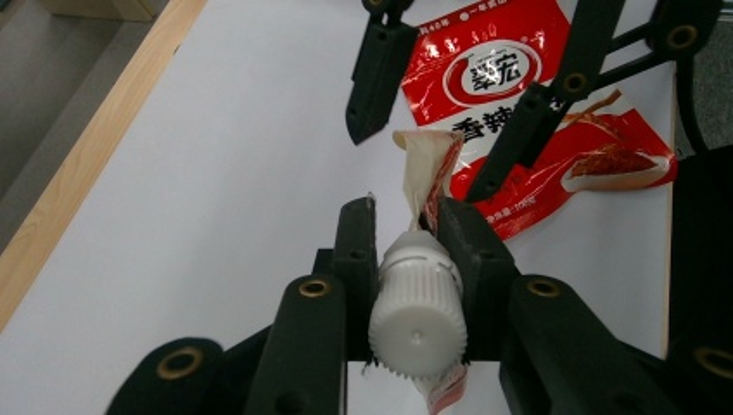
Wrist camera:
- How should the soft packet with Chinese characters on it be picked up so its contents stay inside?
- Gently, by an edge, without squeezing
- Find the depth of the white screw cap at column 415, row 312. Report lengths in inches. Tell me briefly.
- Measured from the camera, the white screw cap at column 415, row 312 is 3 inches away.
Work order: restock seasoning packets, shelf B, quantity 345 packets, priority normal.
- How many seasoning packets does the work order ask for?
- The work order asks for 345 packets.
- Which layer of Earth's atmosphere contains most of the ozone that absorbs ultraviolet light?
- The stratosphere
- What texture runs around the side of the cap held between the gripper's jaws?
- Fine vertical ridges
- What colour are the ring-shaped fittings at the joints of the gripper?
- They are a brassy gold colour.
